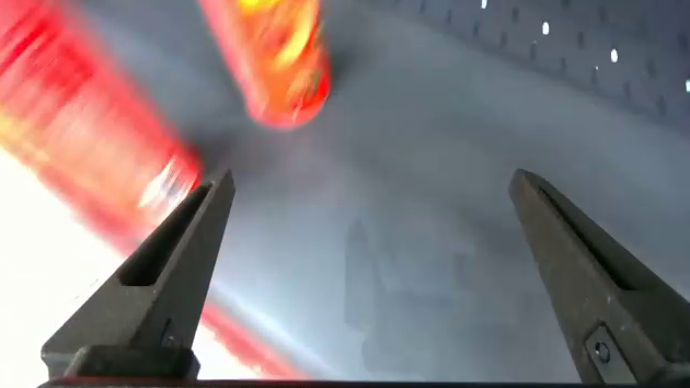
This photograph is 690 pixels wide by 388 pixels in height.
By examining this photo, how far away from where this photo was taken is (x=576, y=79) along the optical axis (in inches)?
11.56

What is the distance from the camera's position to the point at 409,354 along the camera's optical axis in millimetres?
212

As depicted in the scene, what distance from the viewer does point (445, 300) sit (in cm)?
22.5

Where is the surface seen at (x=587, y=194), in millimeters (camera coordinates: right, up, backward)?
(172, 0, -255)

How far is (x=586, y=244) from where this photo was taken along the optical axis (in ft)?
0.294

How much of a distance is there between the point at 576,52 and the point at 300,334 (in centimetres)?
30.4

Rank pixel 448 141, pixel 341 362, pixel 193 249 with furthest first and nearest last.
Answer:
pixel 448 141, pixel 341 362, pixel 193 249

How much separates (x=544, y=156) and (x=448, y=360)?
0.165 m

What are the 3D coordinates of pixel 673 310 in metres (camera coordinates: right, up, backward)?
(0.064, -0.023, -0.070)

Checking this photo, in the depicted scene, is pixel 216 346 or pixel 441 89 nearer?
pixel 216 346

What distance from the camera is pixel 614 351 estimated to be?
73 mm

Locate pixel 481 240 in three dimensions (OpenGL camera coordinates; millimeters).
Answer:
(92, -31, -242)

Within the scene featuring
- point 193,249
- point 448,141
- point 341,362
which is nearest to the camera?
point 193,249

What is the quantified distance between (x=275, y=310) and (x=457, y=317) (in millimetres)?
113

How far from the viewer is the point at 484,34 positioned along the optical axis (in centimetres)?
31.1

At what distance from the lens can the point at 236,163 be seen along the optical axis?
0.270 m

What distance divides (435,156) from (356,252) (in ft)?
0.313

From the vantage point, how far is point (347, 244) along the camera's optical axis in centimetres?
24.2

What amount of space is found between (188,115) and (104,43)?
0.419 ft

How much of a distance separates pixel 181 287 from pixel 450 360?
0.586ft

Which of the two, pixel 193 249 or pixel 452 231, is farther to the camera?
pixel 452 231

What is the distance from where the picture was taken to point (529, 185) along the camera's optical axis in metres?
0.111

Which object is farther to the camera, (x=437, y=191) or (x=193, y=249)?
(x=437, y=191)
